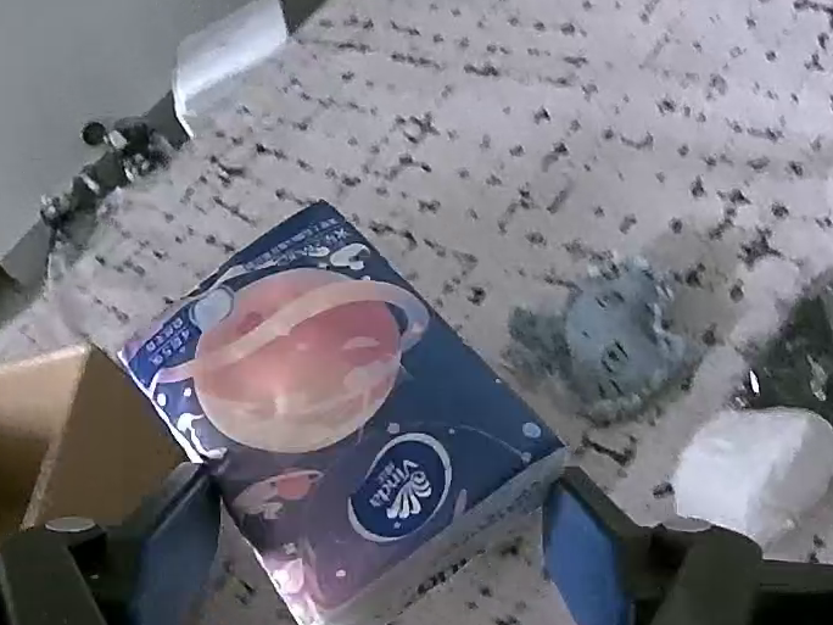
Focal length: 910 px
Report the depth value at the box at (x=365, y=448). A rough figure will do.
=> ~13 centimeters.
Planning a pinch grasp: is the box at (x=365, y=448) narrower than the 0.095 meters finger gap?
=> Yes.
